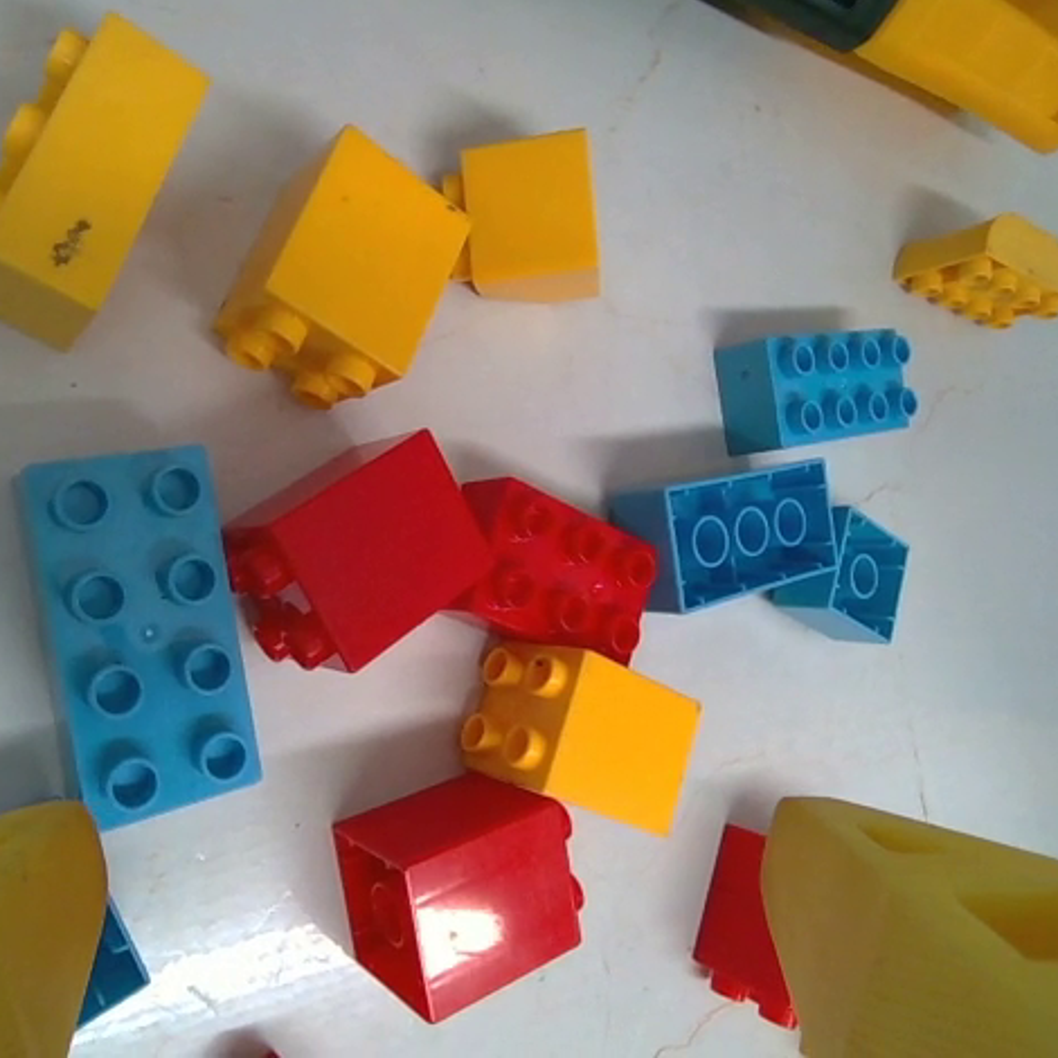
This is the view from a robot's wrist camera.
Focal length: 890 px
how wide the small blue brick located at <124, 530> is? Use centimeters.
3.2 cm

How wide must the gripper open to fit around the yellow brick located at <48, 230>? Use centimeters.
2.5 cm

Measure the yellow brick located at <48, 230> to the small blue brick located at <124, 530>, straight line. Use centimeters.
5.0 cm

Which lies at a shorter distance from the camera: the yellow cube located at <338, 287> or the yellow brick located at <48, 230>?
the yellow brick

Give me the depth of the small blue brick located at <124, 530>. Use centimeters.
15.2 cm

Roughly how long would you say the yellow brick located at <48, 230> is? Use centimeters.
5.3 cm

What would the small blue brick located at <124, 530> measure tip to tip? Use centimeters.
6.2 cm

